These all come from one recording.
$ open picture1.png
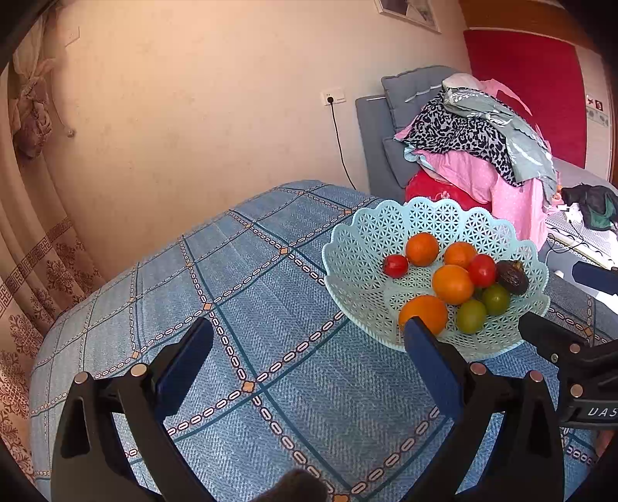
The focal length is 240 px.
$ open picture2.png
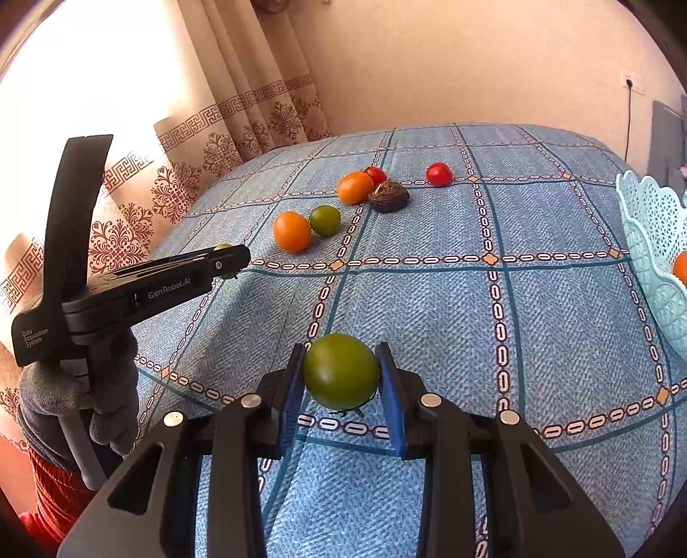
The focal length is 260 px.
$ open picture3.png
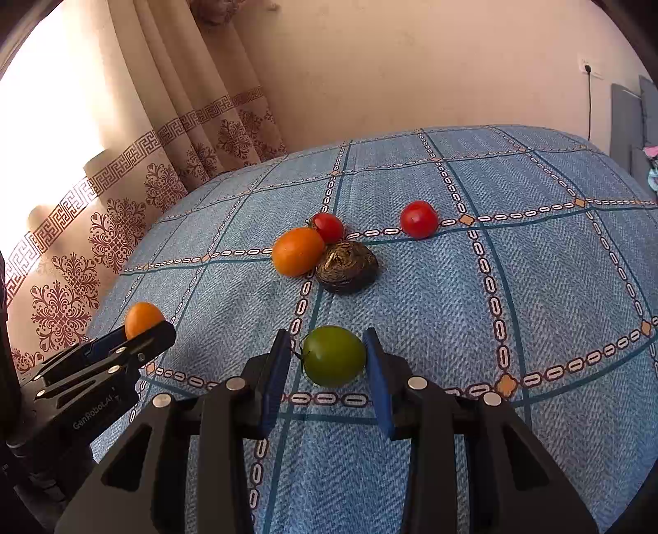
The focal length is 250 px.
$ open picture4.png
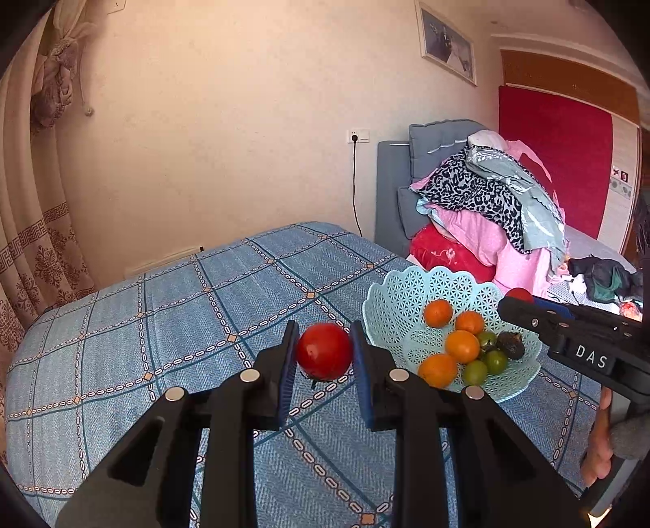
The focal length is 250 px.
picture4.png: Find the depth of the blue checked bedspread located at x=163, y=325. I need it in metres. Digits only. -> 0.302
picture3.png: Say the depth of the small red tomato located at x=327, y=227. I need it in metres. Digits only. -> 0.194
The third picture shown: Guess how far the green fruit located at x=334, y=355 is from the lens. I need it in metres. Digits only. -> 0.104
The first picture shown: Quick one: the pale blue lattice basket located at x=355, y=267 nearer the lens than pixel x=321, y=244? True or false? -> True.
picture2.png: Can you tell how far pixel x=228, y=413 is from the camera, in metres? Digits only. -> 0.070
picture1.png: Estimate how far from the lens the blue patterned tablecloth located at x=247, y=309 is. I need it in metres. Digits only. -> 0.263
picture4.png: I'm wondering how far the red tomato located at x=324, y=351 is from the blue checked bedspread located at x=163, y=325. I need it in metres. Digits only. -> 0.309
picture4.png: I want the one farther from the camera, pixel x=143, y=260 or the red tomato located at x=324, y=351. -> pixel x=143, y=260
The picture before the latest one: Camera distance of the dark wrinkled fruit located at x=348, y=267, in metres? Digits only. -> 0.158
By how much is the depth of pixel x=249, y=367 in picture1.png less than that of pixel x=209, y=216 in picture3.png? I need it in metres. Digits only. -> 0.117
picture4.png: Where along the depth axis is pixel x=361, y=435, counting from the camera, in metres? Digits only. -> 0.190
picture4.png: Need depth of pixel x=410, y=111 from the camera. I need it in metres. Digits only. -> 1.461
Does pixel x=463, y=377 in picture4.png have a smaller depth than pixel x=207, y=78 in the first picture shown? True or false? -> True.
